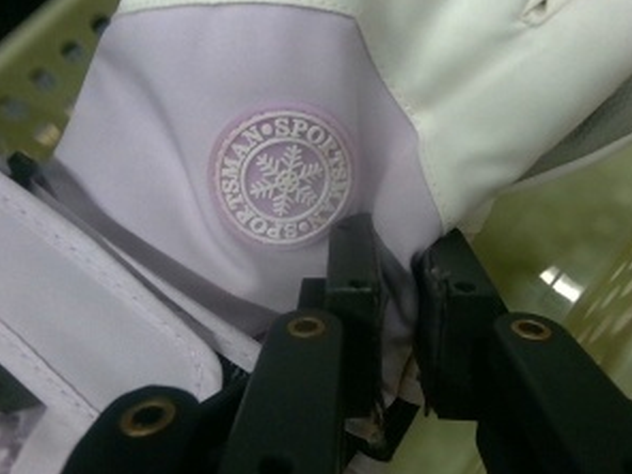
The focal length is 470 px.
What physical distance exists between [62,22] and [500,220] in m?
0.180

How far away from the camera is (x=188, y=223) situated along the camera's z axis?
10.0cm

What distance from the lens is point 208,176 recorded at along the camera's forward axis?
9.6cm

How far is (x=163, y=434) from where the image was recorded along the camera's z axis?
55 millimetres

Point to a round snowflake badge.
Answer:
(282, 176)

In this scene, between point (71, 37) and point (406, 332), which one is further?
point (71, 37)

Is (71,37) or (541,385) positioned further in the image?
(71,37)

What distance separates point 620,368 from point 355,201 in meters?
0.061

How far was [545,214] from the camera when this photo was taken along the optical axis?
0.581 feet

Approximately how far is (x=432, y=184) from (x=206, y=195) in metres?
0.046

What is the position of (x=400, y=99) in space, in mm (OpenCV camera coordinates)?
(17, -27, 91)

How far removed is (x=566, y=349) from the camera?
0.213 feet

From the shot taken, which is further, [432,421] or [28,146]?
[28,146]

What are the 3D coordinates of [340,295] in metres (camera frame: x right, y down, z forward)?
(0.004, 0.010, 0.075)

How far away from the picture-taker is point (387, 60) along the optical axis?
90mm

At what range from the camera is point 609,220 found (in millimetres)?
170

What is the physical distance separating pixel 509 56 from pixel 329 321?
57 mm

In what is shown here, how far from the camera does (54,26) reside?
172 millimetres
